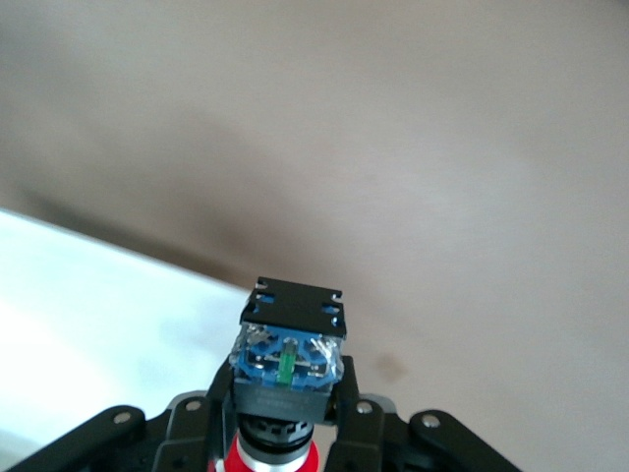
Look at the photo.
[request] Need depth of the spot at (490, 125) from the camera. Measure in cm. Answer in JSON.
[reply] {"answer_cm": 37.5}
[request] I want the depth gap: how far behind the red button at (284, 370) is the spot at (321, 148), in cm? Answer in JSON.
[reply] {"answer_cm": 26.5}
[request] Camera-to-spot at (352, 256) range, in cm? Answer in JSON.
[reply] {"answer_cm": 39.7}
[request] the depth at the spot at (471, 376), in cm? Answer in JSON.
[reply] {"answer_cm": 39.8}
